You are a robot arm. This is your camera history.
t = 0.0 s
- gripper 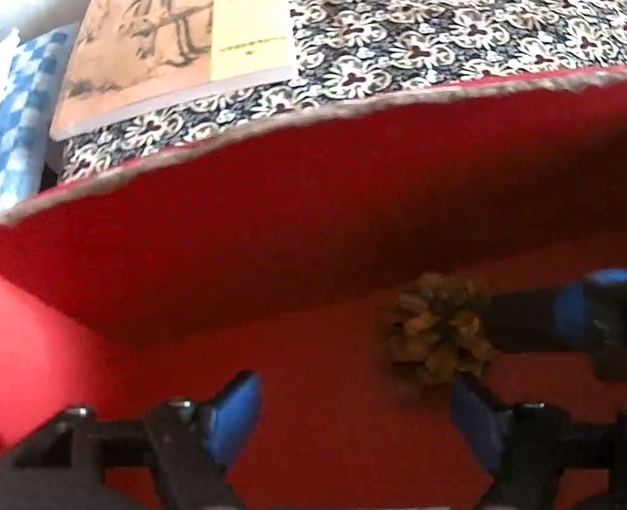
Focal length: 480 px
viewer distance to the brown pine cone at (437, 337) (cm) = 18.7
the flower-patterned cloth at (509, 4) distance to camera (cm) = 30.2
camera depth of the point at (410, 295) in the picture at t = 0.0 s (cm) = 19.5
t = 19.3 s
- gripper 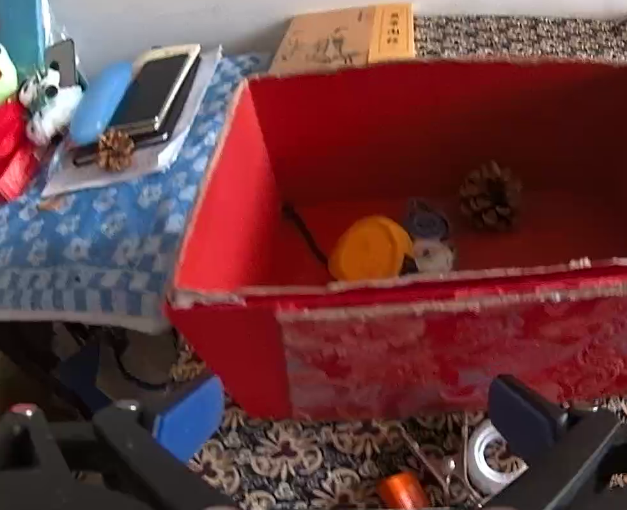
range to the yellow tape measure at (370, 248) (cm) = 31.0
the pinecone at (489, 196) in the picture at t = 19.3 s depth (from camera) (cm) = 32.3
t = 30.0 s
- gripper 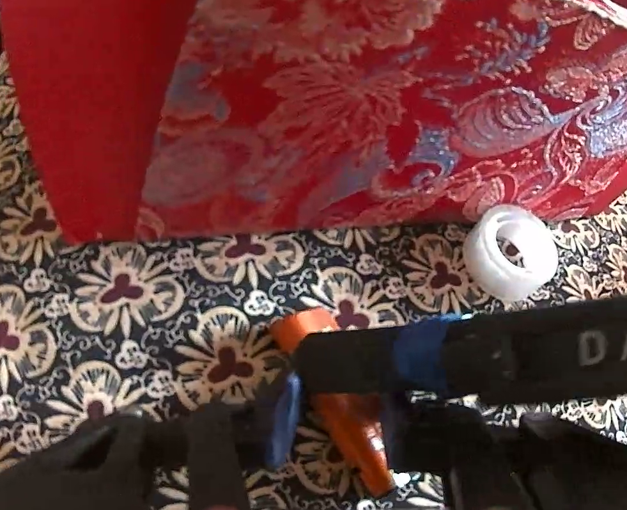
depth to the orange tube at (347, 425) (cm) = 14.6
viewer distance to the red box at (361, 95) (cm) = 13.0
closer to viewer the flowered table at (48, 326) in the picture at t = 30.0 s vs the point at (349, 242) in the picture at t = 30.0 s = flowered table at (48, 326) in the picture at t = 30.0 s
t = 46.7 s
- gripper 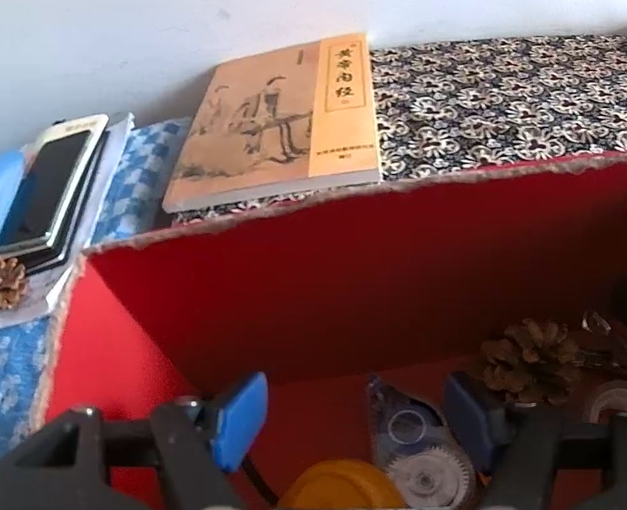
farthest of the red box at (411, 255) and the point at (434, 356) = point at (434, 356)
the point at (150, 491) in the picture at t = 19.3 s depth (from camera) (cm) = 6.8
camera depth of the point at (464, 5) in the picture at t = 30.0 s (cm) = 10.4
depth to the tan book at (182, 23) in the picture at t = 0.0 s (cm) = 30.8
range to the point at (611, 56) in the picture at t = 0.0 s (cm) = 27.0
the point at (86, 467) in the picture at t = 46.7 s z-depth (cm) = 7.2
